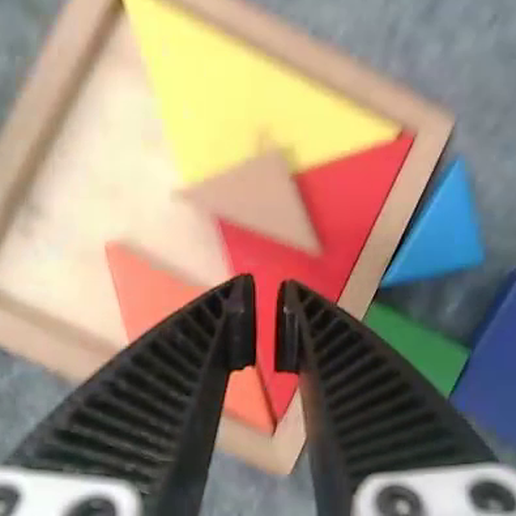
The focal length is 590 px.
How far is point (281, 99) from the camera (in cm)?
18.6
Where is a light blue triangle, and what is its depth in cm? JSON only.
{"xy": [438, 231], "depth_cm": 18.8}
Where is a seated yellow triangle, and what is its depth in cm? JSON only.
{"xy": [222, 97], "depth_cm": 18.5}
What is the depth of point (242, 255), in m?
0.183
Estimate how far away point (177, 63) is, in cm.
18.5
